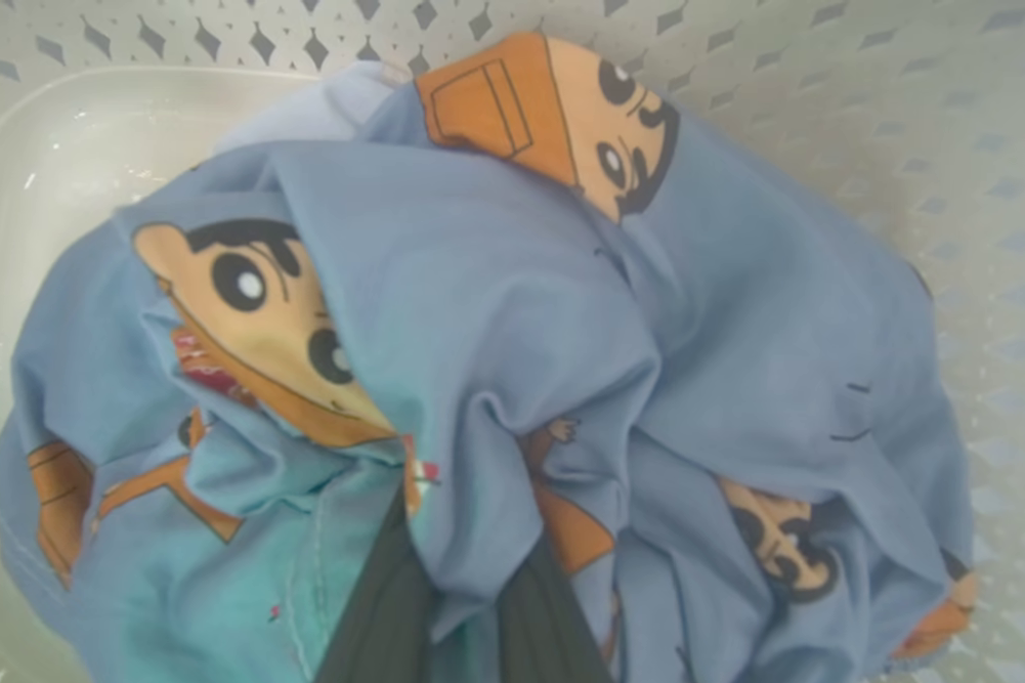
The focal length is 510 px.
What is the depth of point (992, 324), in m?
0.106
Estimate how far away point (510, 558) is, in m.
0.069
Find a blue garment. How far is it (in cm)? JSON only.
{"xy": [676, 336], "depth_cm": 9.2}
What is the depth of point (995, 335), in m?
0.106
